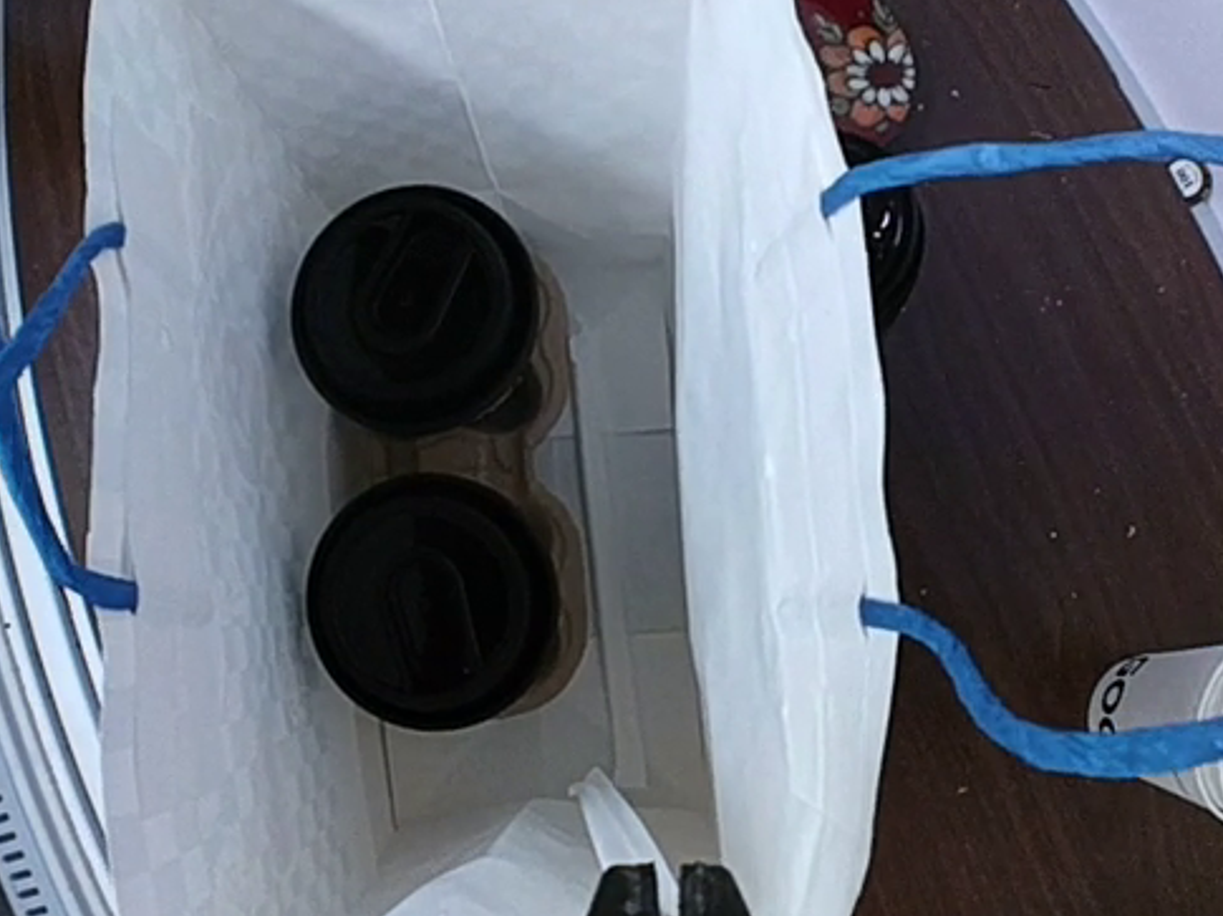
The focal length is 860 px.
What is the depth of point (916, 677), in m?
0.41
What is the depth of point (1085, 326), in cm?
45.4
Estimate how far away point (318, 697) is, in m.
0.28
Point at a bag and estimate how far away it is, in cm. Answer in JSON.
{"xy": [556, 36], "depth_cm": 22.9}
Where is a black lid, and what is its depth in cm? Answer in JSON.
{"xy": [414, 288], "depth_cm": 27.7}
